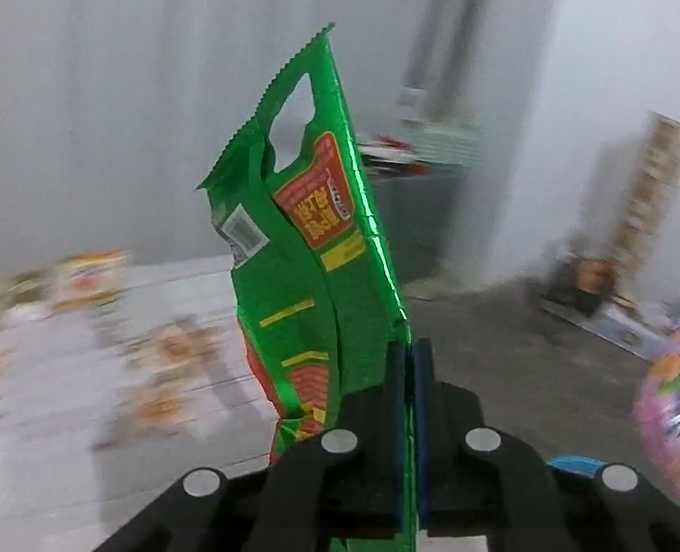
Is the white table located at (47, 412) out past 0.5 meters from the camera?
no

How much more remote from the camera is the green snack wrapper located at (316, 228) than the surface at (431, 398)?
about 0.052 meters

Depth to the surface at (622, 395), please.
about 1.093 meters

Is the camera more than 0.3 meters away from the surface at (200, 343)?
yes

Am I right that the surface at (35, 220) is closer to the camera than the surface at (371, 249), or not?
no

Checking: how far is the surface at (338, 8) from my camera right now?
about 1.116 meters

